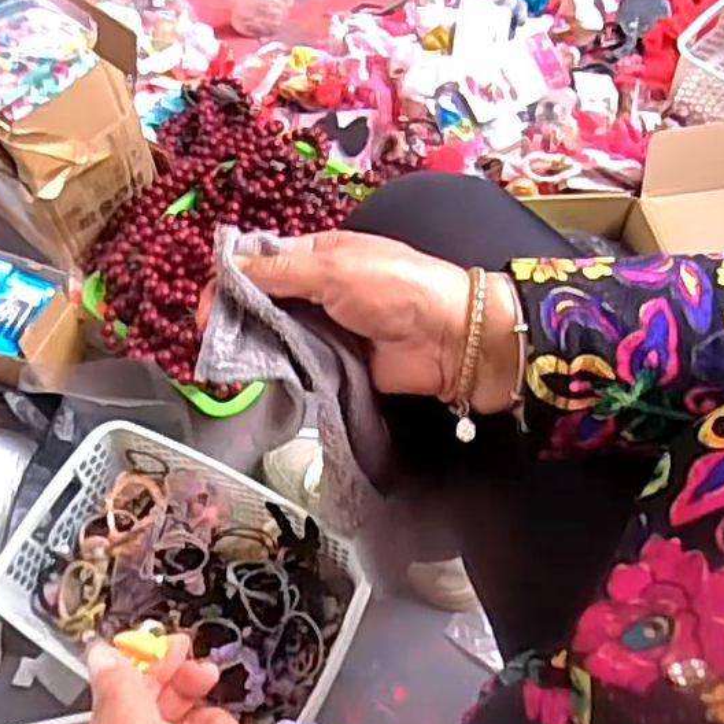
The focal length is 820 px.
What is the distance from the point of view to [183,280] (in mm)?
839

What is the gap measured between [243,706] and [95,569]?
0.18 meters

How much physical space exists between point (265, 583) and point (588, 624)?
52.0 cm

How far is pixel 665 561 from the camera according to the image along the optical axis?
0.28m

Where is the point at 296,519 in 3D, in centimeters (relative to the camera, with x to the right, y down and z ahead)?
(-6.1, 13.2, 74.9)

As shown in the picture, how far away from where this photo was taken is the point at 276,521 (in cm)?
75.9

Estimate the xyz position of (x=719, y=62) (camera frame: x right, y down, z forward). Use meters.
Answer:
(0.508, -0.438, 1.165)

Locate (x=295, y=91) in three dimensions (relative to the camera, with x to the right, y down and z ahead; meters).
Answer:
(-0.092, -0.366, 1.053)

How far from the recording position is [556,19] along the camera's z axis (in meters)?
1.12

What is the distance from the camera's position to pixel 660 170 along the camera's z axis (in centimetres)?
95.0

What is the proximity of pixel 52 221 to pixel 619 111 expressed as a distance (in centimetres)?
72.1

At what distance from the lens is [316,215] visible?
902 mm

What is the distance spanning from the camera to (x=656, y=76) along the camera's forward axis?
3.734ft

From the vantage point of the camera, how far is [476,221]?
462mm

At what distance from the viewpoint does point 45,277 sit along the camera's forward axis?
0.85 m
